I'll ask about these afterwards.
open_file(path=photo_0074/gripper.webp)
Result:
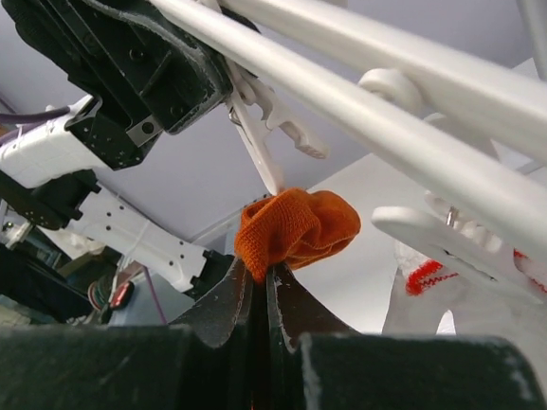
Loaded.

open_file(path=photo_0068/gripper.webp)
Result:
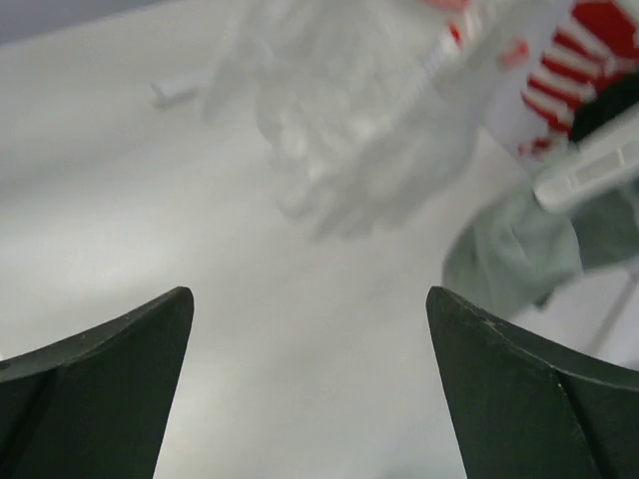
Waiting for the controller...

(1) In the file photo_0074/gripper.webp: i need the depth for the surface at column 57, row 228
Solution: About 49.4 cm.
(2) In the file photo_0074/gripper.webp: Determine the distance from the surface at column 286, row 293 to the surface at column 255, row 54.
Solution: About 6.4 cm.
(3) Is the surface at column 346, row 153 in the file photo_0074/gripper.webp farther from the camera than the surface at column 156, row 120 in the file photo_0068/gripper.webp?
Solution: Yes.
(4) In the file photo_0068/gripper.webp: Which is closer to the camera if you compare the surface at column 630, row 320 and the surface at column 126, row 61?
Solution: The surface at column 630, row 320.
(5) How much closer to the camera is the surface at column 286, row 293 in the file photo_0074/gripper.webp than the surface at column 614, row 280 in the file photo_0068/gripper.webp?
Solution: 42.4 cm.
